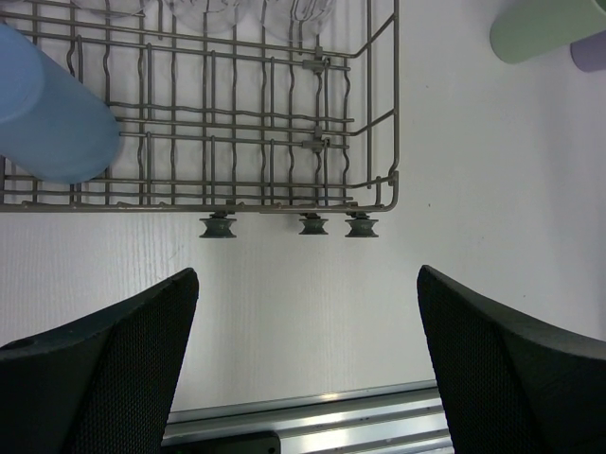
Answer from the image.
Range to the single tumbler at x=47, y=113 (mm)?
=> approx. 220 mm
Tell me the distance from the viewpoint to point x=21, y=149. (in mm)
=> approx. 235 mm
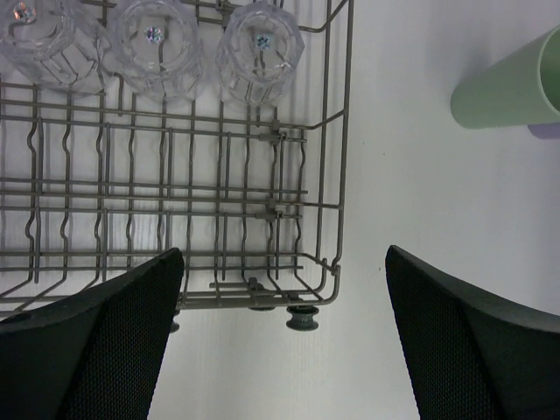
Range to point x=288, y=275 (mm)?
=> approx. 385 mm
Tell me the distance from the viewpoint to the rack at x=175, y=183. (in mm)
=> approx. 352 mm
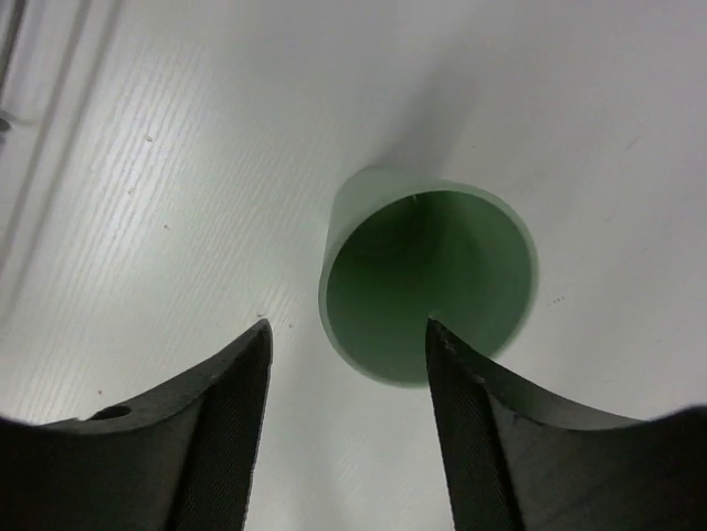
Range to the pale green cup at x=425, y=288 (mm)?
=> approx. 240 mm
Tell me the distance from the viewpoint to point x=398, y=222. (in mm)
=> approx. 283 mm
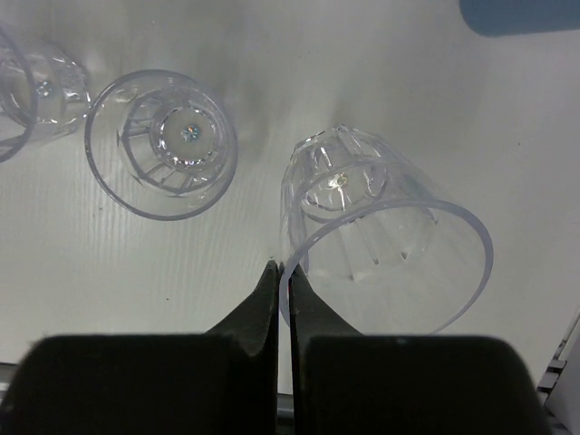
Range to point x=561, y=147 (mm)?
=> approx. 313 mm
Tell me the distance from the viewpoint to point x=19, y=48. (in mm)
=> approx. 249 mm
